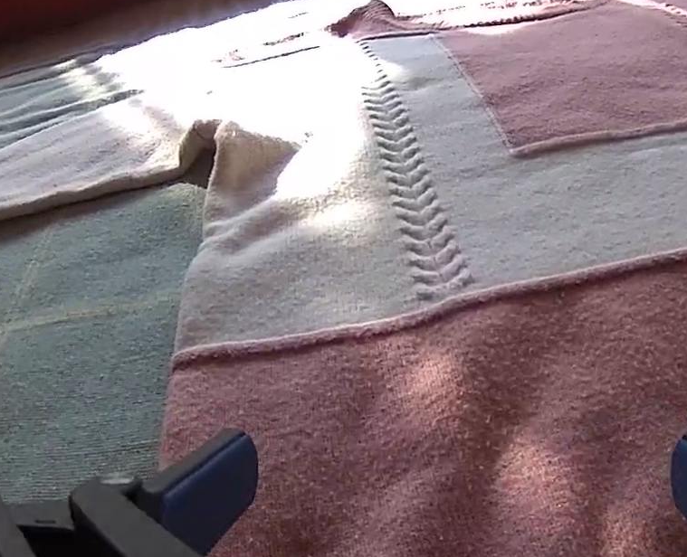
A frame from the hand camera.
<question>Looking at this photo, is the surface at (228, 304) farther from the camera than the surface at (491, 398)?
Options: No | Yes</question>
<answer>Yes</answer>
<question>the depth at the surface at (602, 265)?
Options: 23.9 cm | 199.5 cm | 48.4 cm | 98.3 cm</question>
<answer>23.9 cm</answer>
<question>The surface at (487, 15) is how far from the camera?
Options: 106.9 cm | 48.9 cm</question>
<answer>48.9 cm</answer>
